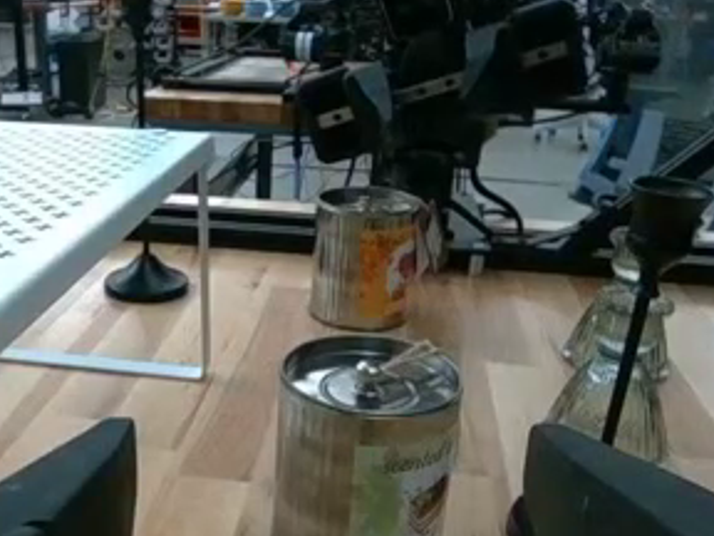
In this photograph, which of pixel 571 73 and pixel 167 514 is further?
pixel 571 73

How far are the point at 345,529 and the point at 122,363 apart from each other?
0.24 meters

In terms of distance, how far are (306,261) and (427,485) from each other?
44.0cm

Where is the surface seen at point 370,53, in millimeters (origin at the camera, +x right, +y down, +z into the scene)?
(8, -157, 613)

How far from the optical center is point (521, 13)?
21.07 inches

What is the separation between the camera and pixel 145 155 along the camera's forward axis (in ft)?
1.32

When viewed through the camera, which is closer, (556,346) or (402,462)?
(402,462)

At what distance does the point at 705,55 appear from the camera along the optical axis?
2.31m

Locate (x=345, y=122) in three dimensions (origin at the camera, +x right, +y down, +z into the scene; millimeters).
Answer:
(-10, -102, 581)

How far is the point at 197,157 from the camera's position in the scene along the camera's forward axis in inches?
16.85

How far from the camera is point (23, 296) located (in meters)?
0.23

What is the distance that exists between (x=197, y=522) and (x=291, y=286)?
1.070ft

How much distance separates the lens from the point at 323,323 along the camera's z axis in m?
0.60

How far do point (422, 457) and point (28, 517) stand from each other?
247 millimetres

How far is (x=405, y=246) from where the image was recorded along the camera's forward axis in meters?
0.59

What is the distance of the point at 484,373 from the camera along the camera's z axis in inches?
21.41

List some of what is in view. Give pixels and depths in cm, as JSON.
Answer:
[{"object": "tin can", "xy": [365, 470], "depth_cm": 30.3}]

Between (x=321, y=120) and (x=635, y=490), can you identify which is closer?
(x=635, y=490)
